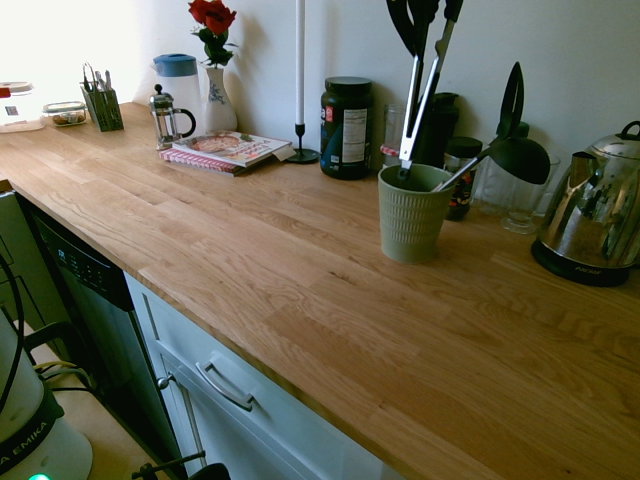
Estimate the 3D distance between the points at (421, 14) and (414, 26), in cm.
1.8
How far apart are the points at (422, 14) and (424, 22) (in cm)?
1.8
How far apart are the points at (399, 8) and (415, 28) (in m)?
0.03
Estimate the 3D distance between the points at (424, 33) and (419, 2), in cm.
5.5
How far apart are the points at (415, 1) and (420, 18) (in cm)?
2.3
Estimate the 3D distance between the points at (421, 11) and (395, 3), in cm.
3.6
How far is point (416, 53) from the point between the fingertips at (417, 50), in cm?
1.2
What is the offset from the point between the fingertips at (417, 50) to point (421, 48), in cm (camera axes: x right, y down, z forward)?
0.3, 0.3, -1.2
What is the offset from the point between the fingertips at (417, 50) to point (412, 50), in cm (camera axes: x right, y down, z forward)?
-0.9, 0.4, -0.9
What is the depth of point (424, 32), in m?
0.54
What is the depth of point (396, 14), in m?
0.52
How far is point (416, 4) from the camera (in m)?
0.50
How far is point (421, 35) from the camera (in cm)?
53.7
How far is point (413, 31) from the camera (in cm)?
53.3
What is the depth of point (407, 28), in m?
0.53
